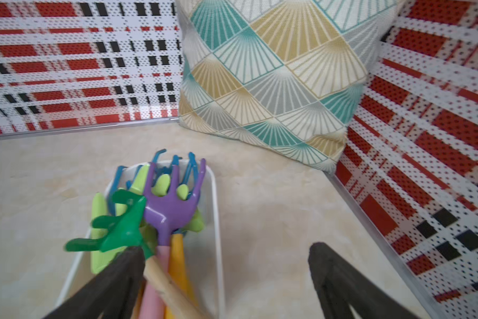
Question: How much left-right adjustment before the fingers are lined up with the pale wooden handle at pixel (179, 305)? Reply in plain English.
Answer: With respect to the gripper tips, the lateral displacement of the pale wooden handle at pixel (179, 305) is 4.3 centimetres left.

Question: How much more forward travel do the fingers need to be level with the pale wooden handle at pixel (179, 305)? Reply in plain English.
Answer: The pale wooden handle at pixel (179, 305) lies ahead of the gripper tips, along the gripper axis, by 3.0 centimetres.

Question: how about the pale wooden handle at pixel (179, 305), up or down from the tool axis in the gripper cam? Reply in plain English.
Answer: In the camera picture, the jaws need to travel toward the pale wooden handle at pixel (179, 305) by going down.

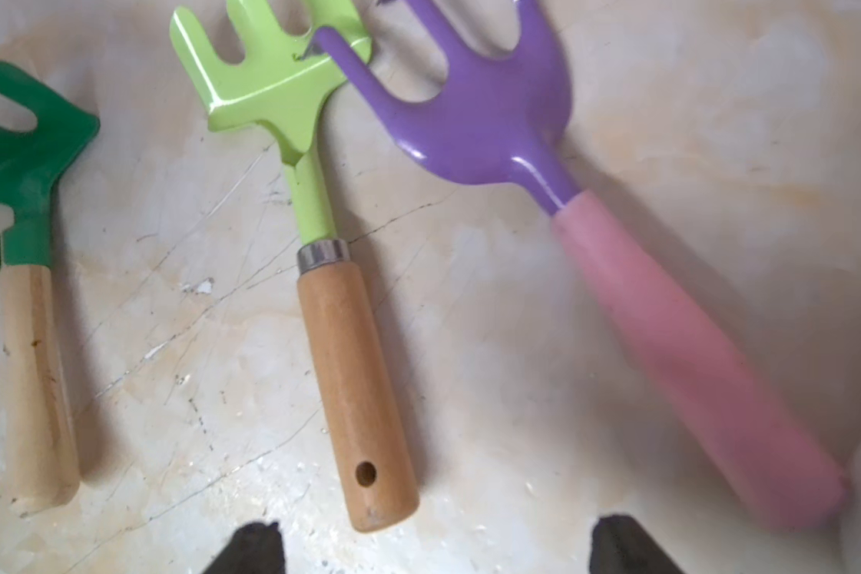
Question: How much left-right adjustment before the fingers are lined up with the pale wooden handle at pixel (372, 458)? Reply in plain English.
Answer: With respect to the gripper tips, the lateral displacement of the pale wooden handle at pixel (372, 458) is 1.8 centimetres left.

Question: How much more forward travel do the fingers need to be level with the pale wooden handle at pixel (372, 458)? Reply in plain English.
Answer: The pale wooden handle at pixel (372, 458) lies ahead of the gripper tips, along the gripper axis, by 5.4 centimetres.

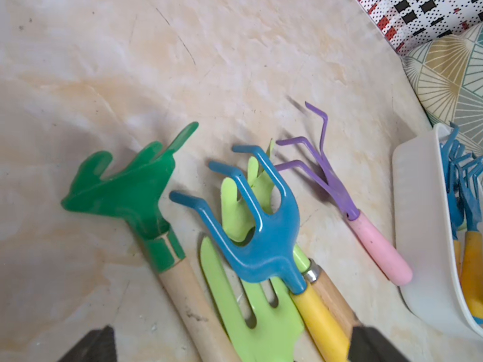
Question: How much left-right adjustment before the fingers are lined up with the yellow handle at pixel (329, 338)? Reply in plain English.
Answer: With respect to the gripper tips, the lateral displacement of the yellow handle at pixel (329, 338) is 7.4 centimetres right.

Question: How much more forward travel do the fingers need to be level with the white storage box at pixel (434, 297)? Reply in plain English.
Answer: The white storage box at pixel (434, 297) lies ahead of the gripper tips, along the gripper axis, by 16.9 centimetres.

